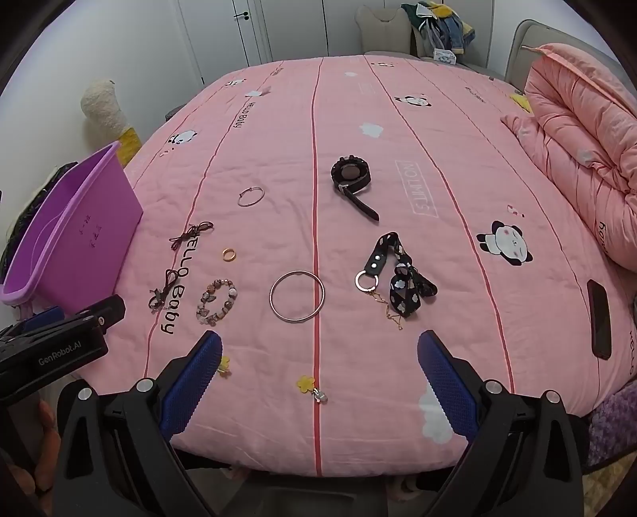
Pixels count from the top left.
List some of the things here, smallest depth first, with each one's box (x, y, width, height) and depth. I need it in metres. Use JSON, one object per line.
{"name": "yellow flower earring", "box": [296, 375, 32, 28], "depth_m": 0.255}
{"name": "yellow flower earring", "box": [217, 356, 14, 22], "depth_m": 0.269}
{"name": "black patterned keychain strap", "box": [364, 232, 74, 85], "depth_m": 0.281}
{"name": "beaded bracelet", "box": [196, 279, 42, 48], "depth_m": 0.310}
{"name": "dark cord bracelet", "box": [149, 269, 30, 44], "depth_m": 0.321}
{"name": "dark cord bracelet", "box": [169, 222, 45, 29], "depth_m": 0.393}

